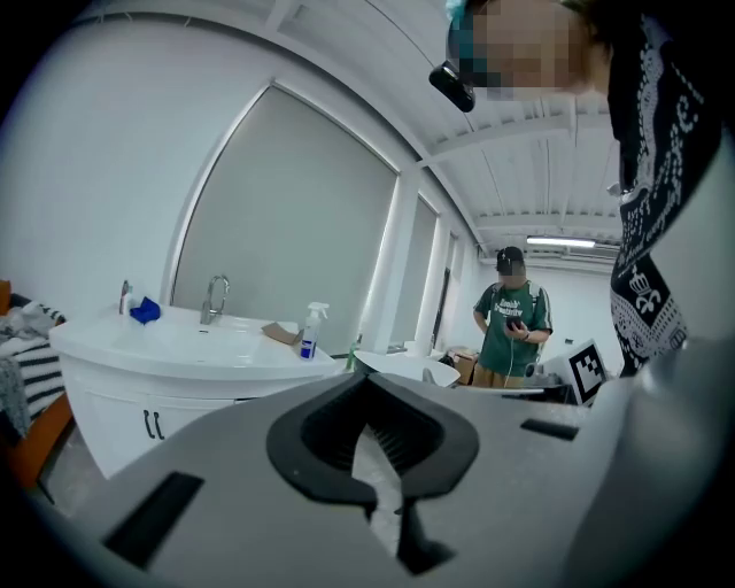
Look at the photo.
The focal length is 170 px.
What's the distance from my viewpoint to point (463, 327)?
3.46 m
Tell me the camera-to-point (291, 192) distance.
1.11 m
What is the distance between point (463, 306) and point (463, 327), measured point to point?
0.55 m
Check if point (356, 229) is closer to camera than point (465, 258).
yes
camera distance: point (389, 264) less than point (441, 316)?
yes
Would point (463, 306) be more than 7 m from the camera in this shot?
no
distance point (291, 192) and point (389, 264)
1.10 m
